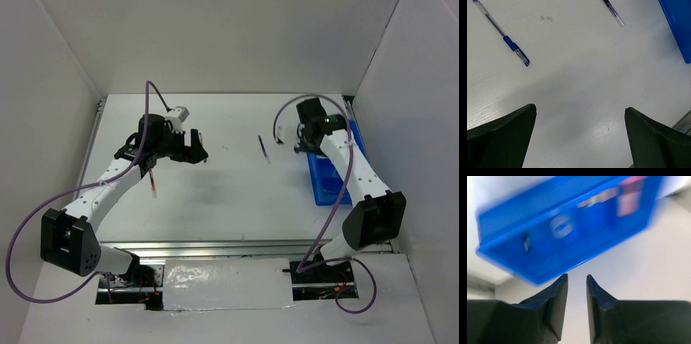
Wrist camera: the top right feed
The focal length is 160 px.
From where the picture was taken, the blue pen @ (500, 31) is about 31.0cm away.
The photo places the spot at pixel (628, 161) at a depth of 37.8cm.
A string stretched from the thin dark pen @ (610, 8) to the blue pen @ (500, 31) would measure 25.6cm.
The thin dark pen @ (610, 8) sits 40.2cm from the camera.
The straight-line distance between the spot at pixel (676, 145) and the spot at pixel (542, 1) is 36.5cm.
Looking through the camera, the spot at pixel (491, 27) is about 30.8cm away.
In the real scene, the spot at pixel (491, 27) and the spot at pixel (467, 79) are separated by 10.3cm, point to point.
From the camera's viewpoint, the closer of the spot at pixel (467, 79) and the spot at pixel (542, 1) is the spot at pixel (467, 79).
